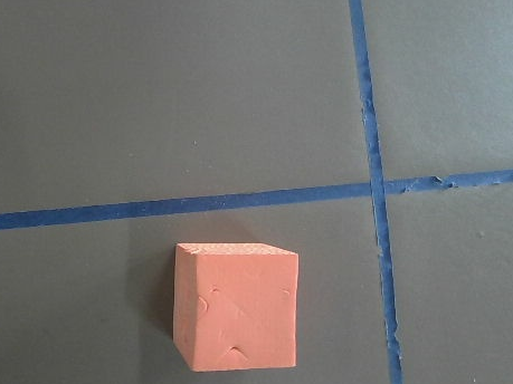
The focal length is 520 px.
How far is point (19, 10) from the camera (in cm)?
32.7
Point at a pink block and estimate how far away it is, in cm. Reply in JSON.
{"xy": [234, 289], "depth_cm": 28.0}
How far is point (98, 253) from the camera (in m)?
0.327
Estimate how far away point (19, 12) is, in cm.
32.7
